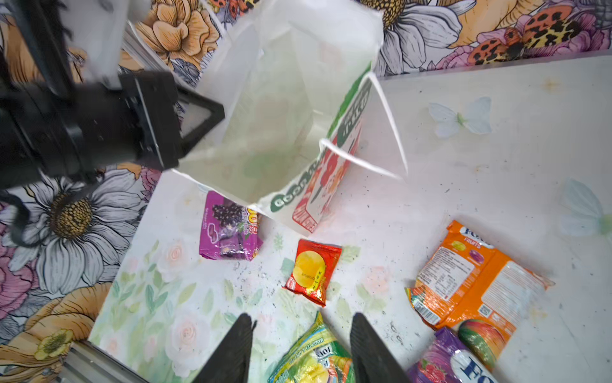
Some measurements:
Cutting away the image from the top down, is the big green packet at (317,361) gone before the orange packet at (472,293)?
No.
If paint floods the photo upward from the bottom, does the big green packet at (317,361) stay clear of it longer than the purple grape packet at (230,240)?
No.
Knock the purple grape packet at (230,240) into the orange packet at (472,293): which way does the orange packet at (472,293) go on camera, right or left?
Right.
In a left-right mirrored copy of the photo, which side of the purple grape packet at (230,240) is the orange packet at (472,293) on, right or left?
Left.
